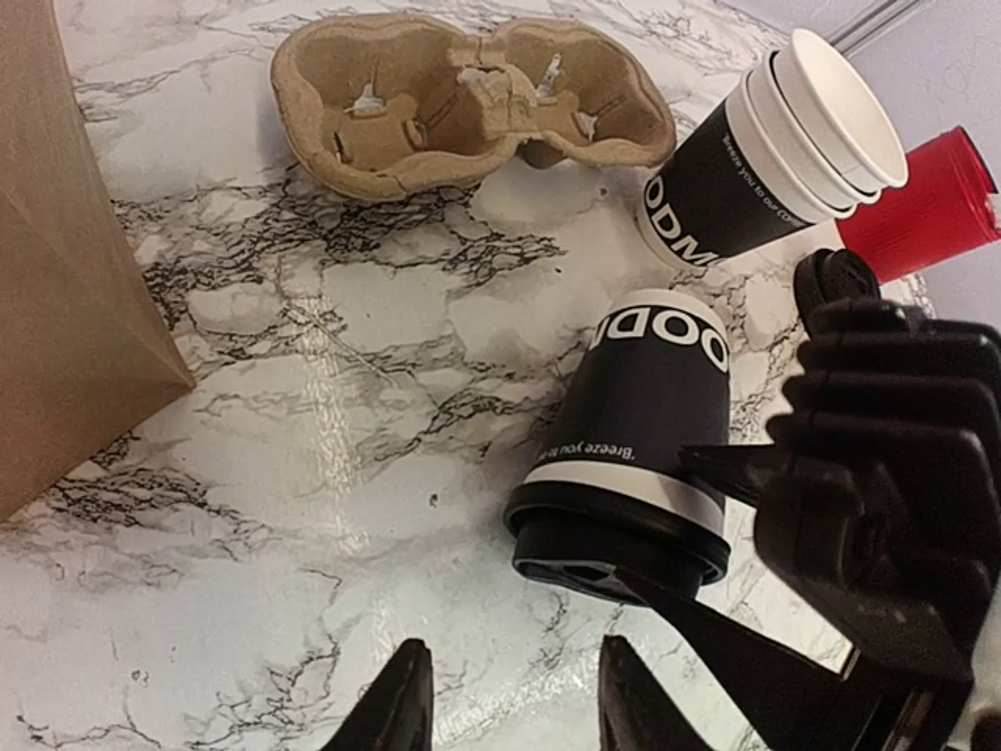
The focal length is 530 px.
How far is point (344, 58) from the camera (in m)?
0.207
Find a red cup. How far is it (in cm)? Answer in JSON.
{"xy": [923, 205], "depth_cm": 34.3}
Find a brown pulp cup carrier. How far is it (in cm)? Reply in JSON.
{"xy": [471, 94], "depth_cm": 22.0}
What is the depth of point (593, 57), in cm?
27.6
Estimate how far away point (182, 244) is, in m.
0.190
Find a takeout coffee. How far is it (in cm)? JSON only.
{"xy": [642, 424], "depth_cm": 18.0}
